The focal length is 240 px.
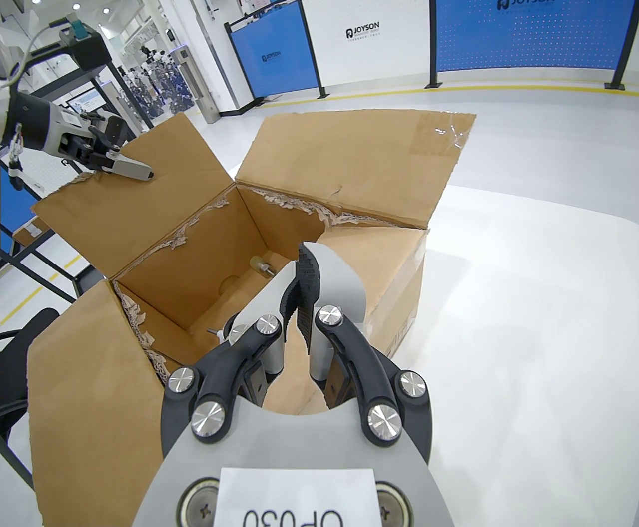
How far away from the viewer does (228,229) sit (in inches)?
16.20

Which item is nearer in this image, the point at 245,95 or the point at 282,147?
the point at 282,147

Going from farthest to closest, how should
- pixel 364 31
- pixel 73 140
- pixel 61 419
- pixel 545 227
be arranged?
pixel 364 31 → pixel 545 227 → pixel 73 140 → pixel 61 419

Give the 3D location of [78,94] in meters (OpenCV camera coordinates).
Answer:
(-2.604, -1.914, 2.565)

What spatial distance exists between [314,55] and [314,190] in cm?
346.5

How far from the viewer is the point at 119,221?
0.31 m

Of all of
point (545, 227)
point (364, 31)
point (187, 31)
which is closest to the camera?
point (545, 227)

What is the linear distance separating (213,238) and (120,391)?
25.0 cm

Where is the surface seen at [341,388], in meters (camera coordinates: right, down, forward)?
(0.011, 0.042, 0.077)

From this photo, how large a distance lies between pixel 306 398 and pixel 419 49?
10.468ft

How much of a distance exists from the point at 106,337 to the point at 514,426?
0.41m

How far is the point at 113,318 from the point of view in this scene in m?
0.25

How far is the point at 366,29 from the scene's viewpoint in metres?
2.31

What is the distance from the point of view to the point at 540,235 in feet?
1.10

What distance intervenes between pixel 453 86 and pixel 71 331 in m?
3.19

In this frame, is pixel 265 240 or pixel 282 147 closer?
pixel 282 147

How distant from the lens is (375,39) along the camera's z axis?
233.6 centimetres

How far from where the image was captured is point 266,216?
0.40 metres

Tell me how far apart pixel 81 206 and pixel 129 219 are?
52 mm

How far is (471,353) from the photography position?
0.891 feet

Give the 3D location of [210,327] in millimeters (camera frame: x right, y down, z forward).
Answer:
(-159, 115, 403)

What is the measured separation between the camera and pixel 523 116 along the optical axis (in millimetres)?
1564
